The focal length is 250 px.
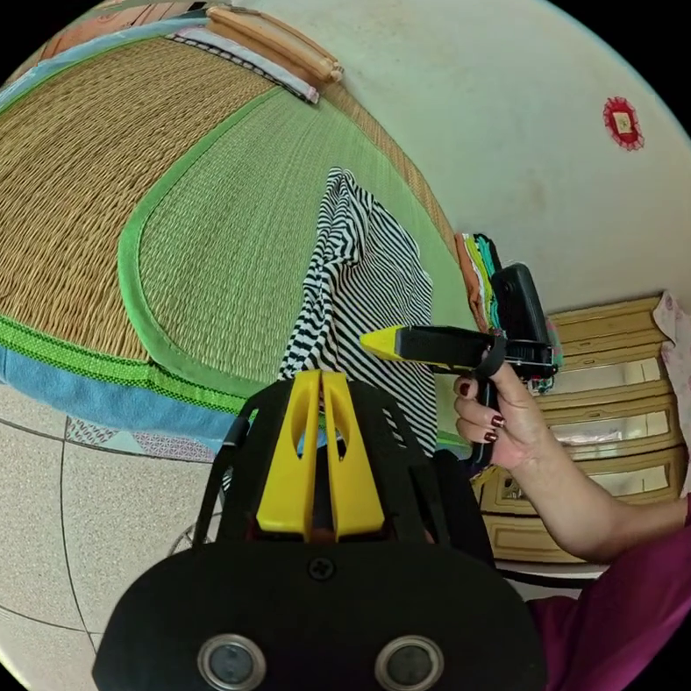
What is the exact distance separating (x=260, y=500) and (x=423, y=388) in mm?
416

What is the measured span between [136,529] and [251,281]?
0.835 m

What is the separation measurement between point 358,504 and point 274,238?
0.902 feet

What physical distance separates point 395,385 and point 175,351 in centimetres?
29.3

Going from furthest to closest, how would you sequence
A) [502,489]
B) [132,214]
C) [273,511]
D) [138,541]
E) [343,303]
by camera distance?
1. [502,489]
2. [138,541]
3. [343,303]
4. [132,214]
5. [273,511]

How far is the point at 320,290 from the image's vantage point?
10.66 inches

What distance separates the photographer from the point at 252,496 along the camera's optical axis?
5.9 cm

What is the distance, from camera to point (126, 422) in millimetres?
145

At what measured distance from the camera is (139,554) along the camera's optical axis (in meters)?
0.396

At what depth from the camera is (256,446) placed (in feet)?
0.247

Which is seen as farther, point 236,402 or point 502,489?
point 502,489

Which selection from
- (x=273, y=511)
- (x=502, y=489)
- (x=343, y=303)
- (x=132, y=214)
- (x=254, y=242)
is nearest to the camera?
(x=273, y=511)

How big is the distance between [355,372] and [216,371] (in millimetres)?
165

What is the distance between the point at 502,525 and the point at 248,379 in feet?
7.259

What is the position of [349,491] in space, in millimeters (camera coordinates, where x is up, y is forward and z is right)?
(-43, 65, 2)

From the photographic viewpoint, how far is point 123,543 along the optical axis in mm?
372

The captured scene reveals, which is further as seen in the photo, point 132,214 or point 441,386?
point 441,386

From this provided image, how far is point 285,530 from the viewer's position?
0.053 meters

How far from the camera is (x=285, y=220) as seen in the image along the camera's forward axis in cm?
28.3

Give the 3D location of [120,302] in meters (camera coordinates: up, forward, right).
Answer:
(0.038, 0.130, -0.159)

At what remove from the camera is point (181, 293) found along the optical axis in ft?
0.543

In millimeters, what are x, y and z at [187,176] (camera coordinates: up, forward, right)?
(181, 189, -153)

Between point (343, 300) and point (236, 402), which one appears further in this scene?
point (343, 300)
